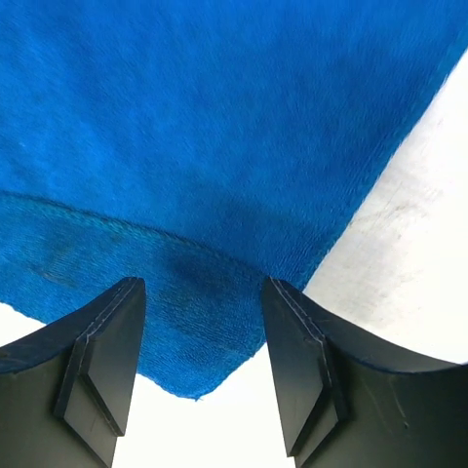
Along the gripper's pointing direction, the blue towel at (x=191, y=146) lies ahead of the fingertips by 37 mm.
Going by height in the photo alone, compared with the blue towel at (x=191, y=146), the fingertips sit lower.
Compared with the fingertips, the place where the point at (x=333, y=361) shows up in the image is lower.
